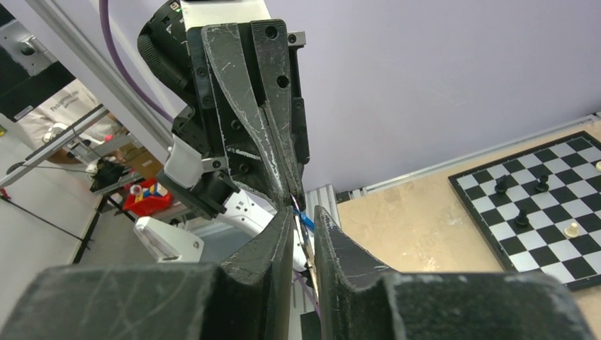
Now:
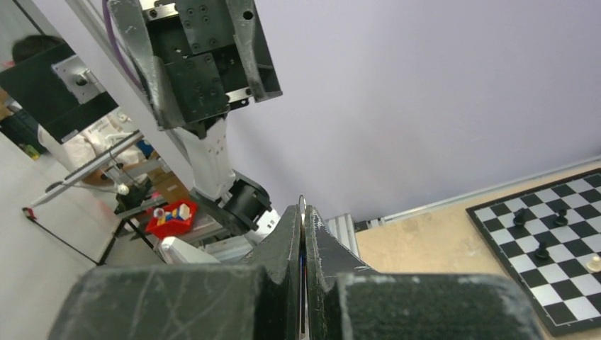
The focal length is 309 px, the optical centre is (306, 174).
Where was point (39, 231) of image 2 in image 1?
[14, 210]
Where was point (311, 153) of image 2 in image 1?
hidden
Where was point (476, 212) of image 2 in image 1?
[458, 180]
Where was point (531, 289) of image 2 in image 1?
[510, 256]
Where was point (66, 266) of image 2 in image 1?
[48, 243]
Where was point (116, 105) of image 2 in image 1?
[73, 78]
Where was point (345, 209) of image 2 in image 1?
[327, 180]
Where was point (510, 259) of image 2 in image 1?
[490, 227]
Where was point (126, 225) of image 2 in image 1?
[108, 201]
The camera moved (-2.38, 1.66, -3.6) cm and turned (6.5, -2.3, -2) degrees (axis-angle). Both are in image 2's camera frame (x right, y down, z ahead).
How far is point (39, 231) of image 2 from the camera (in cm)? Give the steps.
Match in image 1: (14, 210)
Lens distortion: small
Without the rotation = (14, 210) rotated by (-6.5, 2.3, 2) degrees = (30, 234)
Disparity in x = 30 - 39 = -9 px, too small to triangulate
Depth by eye ≈ 221.6 cm
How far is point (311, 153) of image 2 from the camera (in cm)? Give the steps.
Match in image 1: hidden, so can't triangulate
Depth by eye ≈ 80.9 cm
